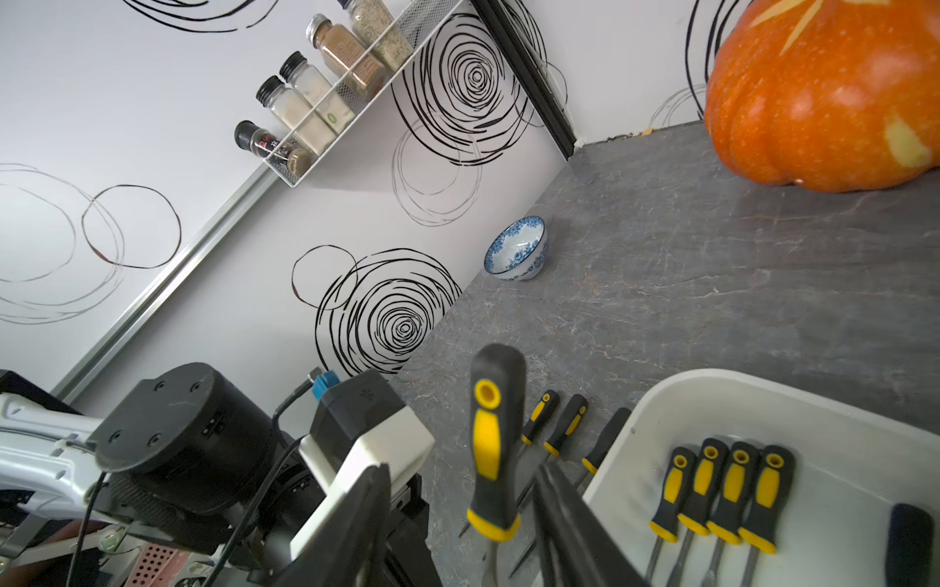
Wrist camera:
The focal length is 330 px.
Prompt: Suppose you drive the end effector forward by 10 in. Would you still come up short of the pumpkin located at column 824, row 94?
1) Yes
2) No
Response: 2) No

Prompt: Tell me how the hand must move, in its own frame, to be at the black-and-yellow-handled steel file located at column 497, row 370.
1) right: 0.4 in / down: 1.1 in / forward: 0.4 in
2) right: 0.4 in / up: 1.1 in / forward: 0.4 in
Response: 2) right: 0.4 in / up: 1.1 in / forward: 0.4 in

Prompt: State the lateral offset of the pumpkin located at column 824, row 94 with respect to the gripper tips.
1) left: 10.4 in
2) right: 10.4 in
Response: 2) right: 10.4 in

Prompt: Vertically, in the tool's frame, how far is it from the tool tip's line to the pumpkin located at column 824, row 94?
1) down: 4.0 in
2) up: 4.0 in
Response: 2) up: 4.0 in

